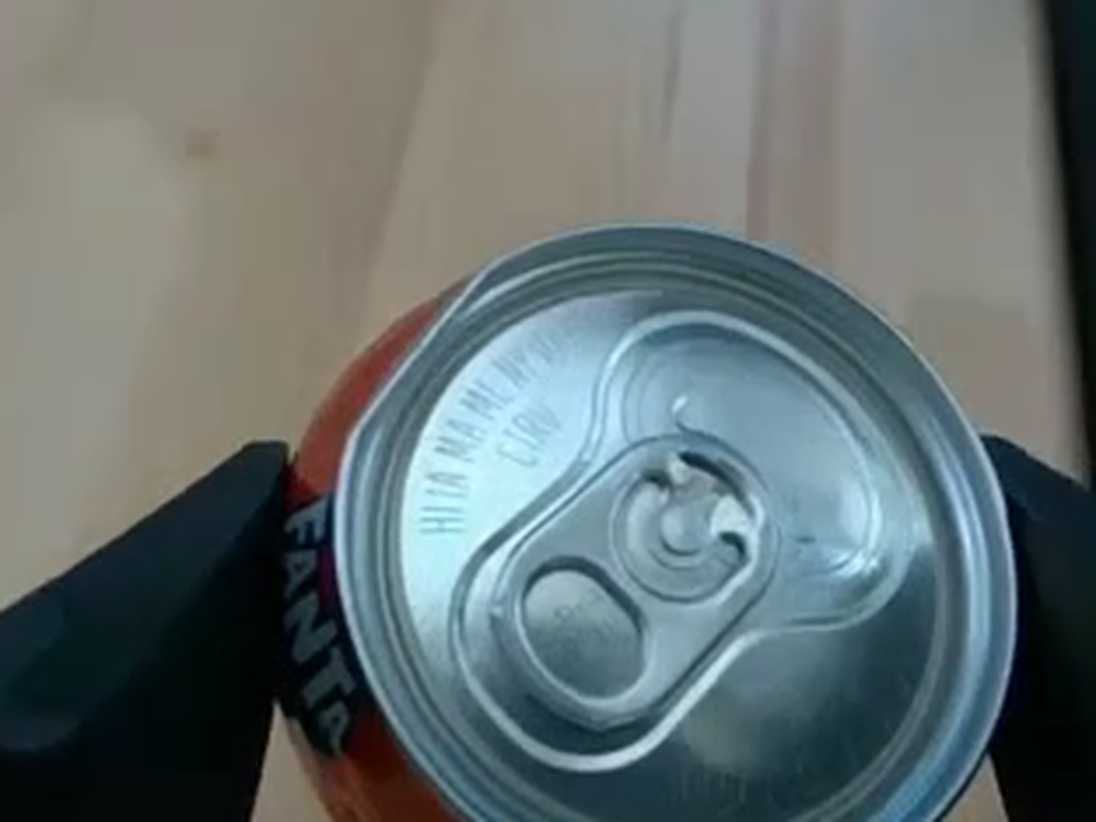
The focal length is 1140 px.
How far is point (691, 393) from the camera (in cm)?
8.9
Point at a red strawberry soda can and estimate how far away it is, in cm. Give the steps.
Position in the image: (639, 571)
Edge pixels: (428, 342), (936, 818)
Span in the image = sqrt((936 - 428)**2 + (818 - 342)**2) = 696 px
True span ~ 4.9 cm
Depth = focal length * true span / span in the image = 1140 * 4.9 / 696 = 8.0 cm
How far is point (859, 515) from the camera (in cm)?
8.7
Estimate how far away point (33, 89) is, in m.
0.288
